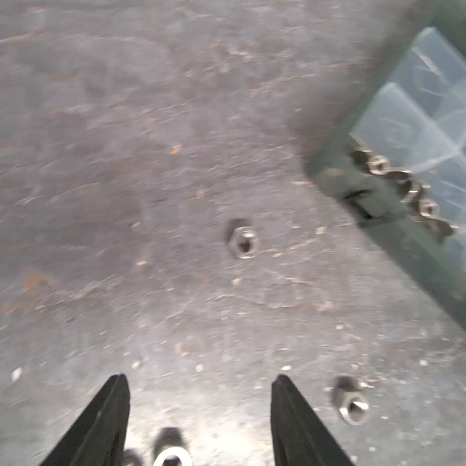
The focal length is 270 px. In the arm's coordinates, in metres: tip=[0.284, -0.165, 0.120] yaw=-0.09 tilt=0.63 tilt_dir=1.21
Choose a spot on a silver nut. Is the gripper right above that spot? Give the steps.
Silver nut: at (244, 243)
Where the gripper would land: (164, 331)
Error right in the picture ≈ 0.063 m
Error up in the picture ≈ 0.063 m
Picture right, in the arm's axes = (cos(yaw), sin(yaw)) = (cos(-0.09), sin(-0.09)) = (0.996, -0.090)
Picture up, in the arm's axes = (-sin(yaw), cos(yaw)) = (0.090, 0.996)
Move = error right * picture right + error up * picture up = 0.063 * (0.996, -0.090) + 0.063 * (0.090, 0.996) = (0.068, 0.057) m
New position = tip + move = (0.284, -0.165) + (0.068, 0.057) = (0.352, -0.108) m
Distance to move = sqrt(0.068^2 + 0.057^2) = 0.089 m
Lined up (within 0.02 m)? 0.089 >= 0.02, so no
